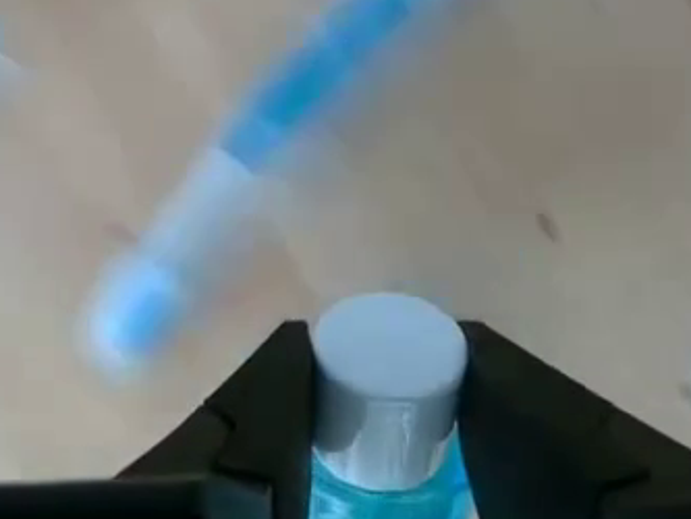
the blue-and-white toothbrush at <301, 96> depth	141 millimetres
distance camera to the spot at pixel <137, 283>	178 millimetres
depth of the spot at pixel <357, 82>	135 millimetres
depth at the white cap at <387, 470>	97 millimetres
